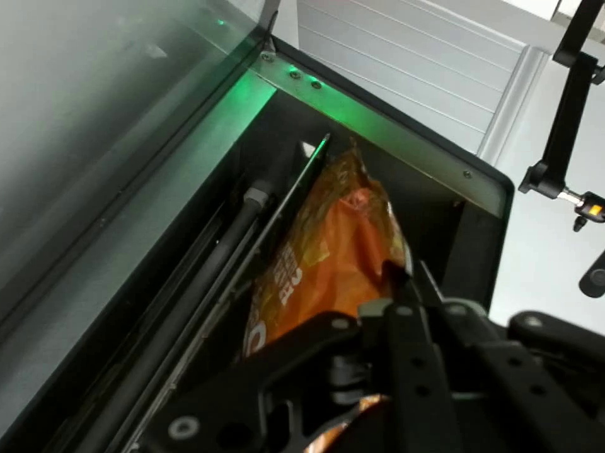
### Checking: how far is the spot at pixel column 390, row 185 from my camera right now? In meters, please.
I'd estimate 0.295 m.

### Measure the straight-line distance from the spot at pixel column 563, row 194 to the spot at pixel column 435, row 119. In meters, please.
My estimate is 1.104 m.

### The spot at pixel column 319, row 158 is it farther from camera than the spot at pixel column 435, row 119? Answer yes or no.
no

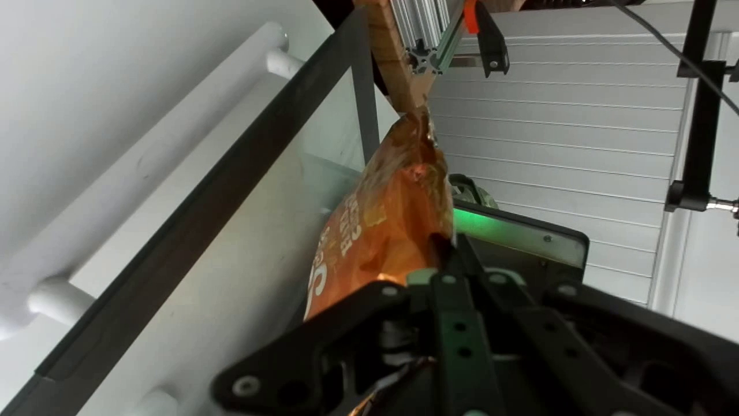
### Checking: how far is the spot at pixel column 174, row 227 from my camera right now? In meters, please.
I'd estimate 0.169 m.

### Measure the straight-line distance from the bag located at column 381, row 231 to the spot at pixel column 77, row 371. In meters, please.
My estimate is 0.117 m.

### The spot at pixel column 319, row 29 is it farther from camera than the spot at pixel column 6, row 223? Answer yes or no.
yes

